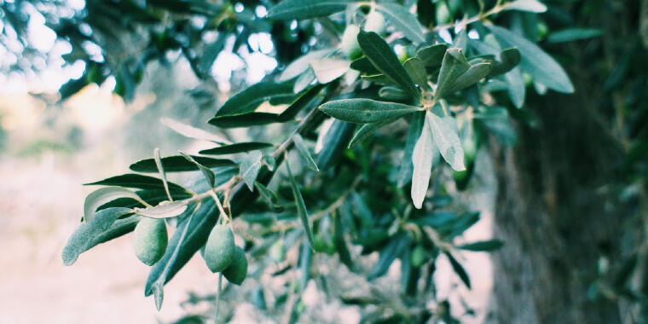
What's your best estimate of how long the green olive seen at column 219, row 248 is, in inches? 0.8 inches
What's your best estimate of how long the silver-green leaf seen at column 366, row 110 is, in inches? 1.7 inches
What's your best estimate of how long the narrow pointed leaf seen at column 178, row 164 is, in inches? 2.0 inches
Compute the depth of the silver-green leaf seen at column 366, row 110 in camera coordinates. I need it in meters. 0.279 meters
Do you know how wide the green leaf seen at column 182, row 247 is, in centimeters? 1.3 centimeters
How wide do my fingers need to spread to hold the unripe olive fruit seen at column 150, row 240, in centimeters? 1.5 centimeters
